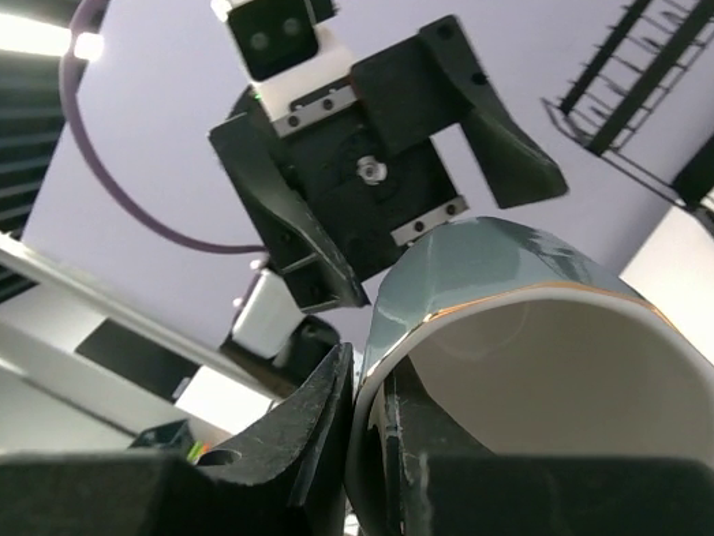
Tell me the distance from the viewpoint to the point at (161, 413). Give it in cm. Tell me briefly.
Estimated at 289 centimetres.
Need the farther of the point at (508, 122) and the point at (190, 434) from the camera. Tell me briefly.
The point at (190, 434) is the more distant one.
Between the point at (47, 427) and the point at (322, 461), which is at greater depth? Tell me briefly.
The point at (47, 427), by depth.
